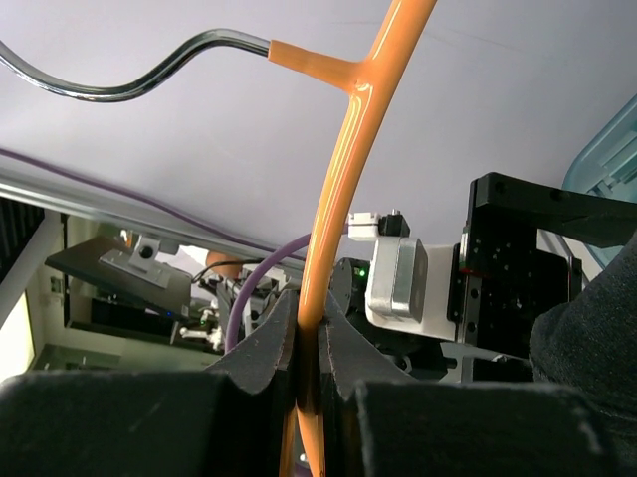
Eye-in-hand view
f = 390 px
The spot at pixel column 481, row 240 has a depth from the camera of 230mm.
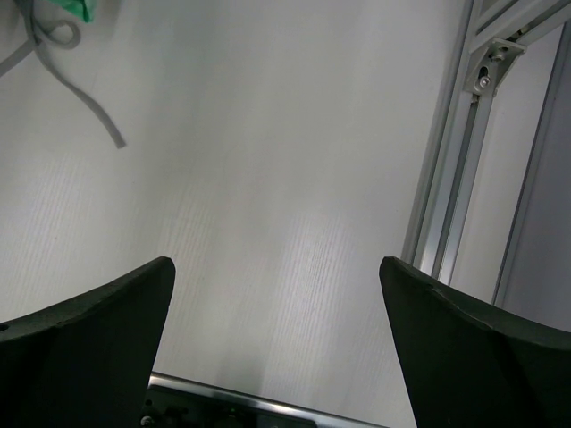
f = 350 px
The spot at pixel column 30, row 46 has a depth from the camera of 375mm.
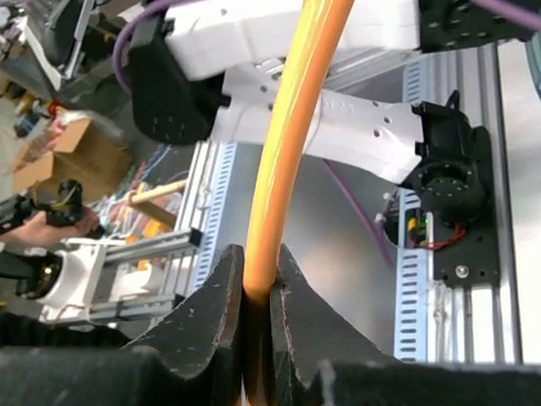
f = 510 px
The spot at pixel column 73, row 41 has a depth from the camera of 648mm.
